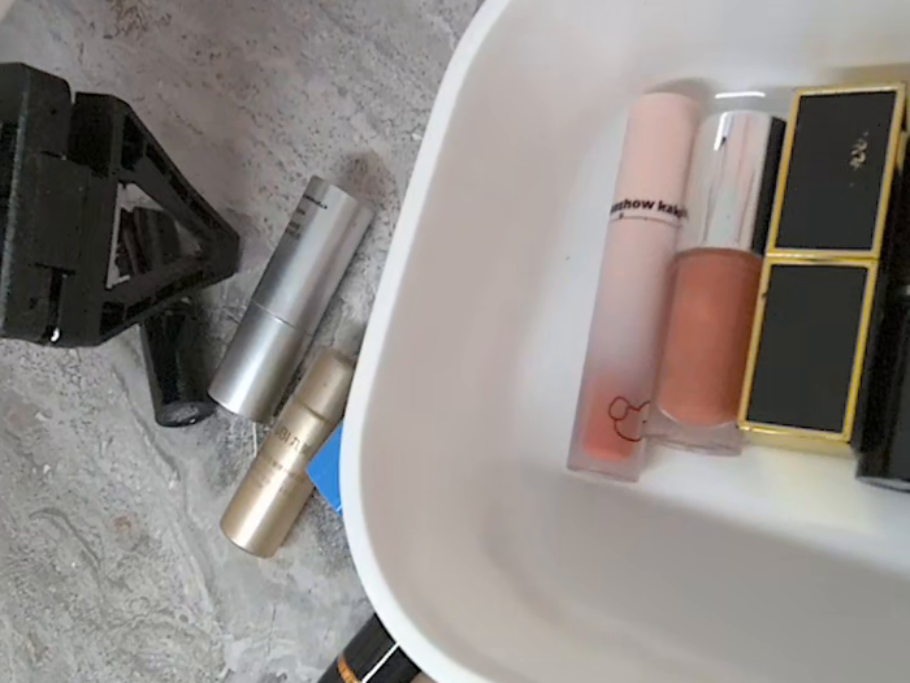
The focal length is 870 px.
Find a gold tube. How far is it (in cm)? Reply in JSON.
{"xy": [287, 458], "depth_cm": 27.0}
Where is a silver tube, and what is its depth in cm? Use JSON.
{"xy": [294, 293], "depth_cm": 27.5}
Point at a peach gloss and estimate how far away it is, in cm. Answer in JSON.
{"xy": [718, 293], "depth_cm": 20.2}
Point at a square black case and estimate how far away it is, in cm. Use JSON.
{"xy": [820, 234], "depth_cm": 19.0}
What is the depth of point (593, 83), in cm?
22.0
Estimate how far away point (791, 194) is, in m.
0.195
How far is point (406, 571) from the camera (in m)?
0.195
